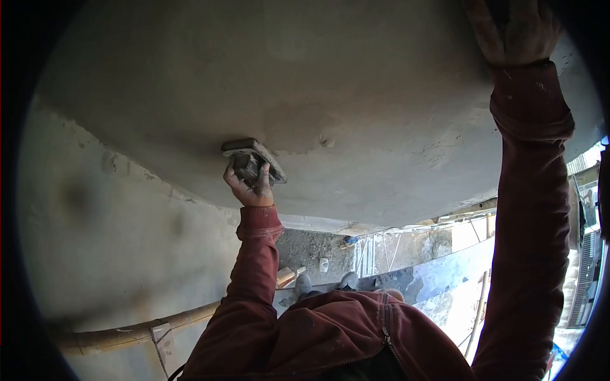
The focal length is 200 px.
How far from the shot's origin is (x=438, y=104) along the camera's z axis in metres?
0.18

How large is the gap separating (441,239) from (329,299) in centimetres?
661.7

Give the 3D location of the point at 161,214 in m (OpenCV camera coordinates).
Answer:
(-0.582, 0.076, 0.571)

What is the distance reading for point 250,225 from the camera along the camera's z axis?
1.184 feet

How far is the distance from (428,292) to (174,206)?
1689 mm

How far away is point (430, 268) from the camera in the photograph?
4.005 ft

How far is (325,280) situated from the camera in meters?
2.10

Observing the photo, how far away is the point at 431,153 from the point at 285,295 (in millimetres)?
1170

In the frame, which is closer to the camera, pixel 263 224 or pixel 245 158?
pixel 245 158

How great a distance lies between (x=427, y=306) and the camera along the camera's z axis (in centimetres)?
500.0

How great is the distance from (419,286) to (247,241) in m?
1.36

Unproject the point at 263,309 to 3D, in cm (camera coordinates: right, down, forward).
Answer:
(-9.0, 20.3, 29.5)

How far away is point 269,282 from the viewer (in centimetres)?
34.7

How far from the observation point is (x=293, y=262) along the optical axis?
211.1cm

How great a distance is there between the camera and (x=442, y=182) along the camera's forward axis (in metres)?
0.38

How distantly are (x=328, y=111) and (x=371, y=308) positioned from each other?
314 millimetres

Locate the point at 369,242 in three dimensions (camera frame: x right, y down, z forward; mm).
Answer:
(1045, 926, 3600)

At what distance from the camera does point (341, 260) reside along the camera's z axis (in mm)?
2149

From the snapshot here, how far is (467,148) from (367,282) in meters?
1.16
